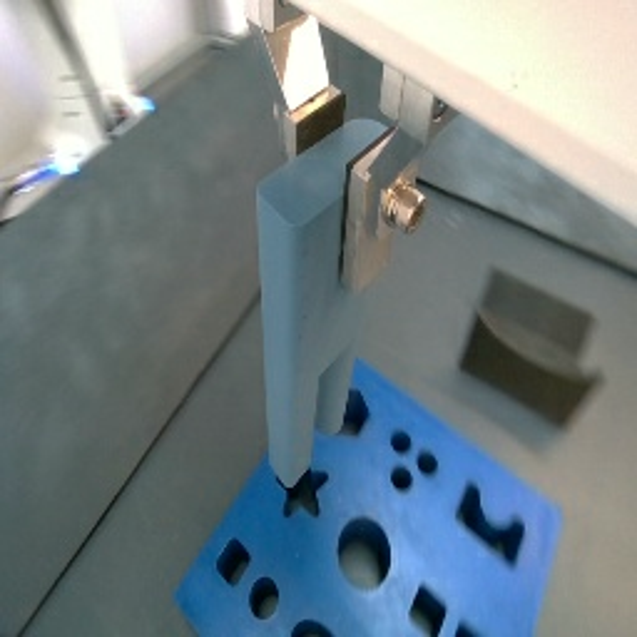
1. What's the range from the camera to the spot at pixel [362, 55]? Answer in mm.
It's 651 mm away.
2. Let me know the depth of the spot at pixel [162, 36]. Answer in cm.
Estimated at 94.6 cm.
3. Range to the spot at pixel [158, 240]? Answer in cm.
That's 43.3 cm.
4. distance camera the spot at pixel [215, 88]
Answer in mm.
The camera is 493 mm from the spot at pixel [215, 88].
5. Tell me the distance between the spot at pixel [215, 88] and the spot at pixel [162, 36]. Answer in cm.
Approximately 59.5 cm.
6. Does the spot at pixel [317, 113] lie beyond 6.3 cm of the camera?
yes
